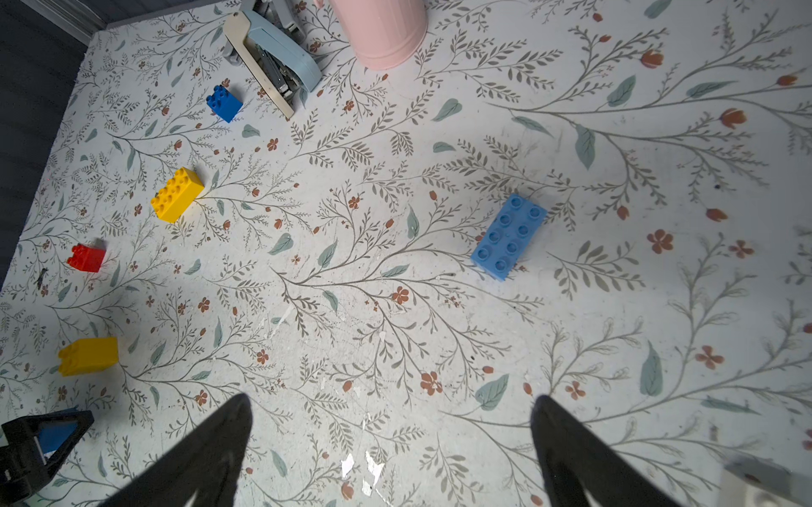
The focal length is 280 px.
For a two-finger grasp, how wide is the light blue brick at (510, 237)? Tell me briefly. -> Around 3.3 cm across.
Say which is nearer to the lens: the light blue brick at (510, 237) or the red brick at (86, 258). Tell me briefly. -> Should be the light blue brick.
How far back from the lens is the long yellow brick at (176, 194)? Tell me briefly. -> Looks like 36.4 cm.
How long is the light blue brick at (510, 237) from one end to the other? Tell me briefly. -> 6.6 cm end to end.
